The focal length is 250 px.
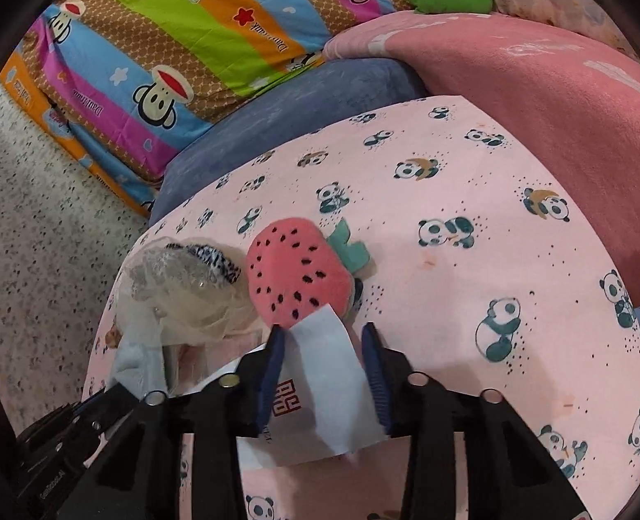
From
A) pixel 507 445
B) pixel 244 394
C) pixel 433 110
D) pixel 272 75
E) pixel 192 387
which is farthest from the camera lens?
pixel 272 75

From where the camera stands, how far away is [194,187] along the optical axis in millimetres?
477

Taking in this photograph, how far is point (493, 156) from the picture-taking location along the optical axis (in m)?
0.154

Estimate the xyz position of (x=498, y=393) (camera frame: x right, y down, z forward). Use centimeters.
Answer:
(6.0, 4.4, 6.1)

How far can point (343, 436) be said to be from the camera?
90 millimetres

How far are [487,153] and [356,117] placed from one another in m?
0.182

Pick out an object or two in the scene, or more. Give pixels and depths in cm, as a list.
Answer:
- white paper (322, 387): 10.3 cm
- panda-print bed (465, 280): 11.7 cm

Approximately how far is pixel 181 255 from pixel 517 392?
7.90 inches

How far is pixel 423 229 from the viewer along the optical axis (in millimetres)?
147

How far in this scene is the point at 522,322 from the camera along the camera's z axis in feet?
0.297

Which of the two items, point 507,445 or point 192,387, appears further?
point 192,387

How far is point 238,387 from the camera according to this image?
2.89 inches

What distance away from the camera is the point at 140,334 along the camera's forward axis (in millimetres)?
122

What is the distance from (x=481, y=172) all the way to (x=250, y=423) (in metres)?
0.199

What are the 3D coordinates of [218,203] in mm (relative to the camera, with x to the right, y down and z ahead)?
(-128, -71, 299)

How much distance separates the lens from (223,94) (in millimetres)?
664

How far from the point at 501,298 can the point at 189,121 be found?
91.1cm

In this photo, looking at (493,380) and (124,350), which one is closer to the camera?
(493,380)
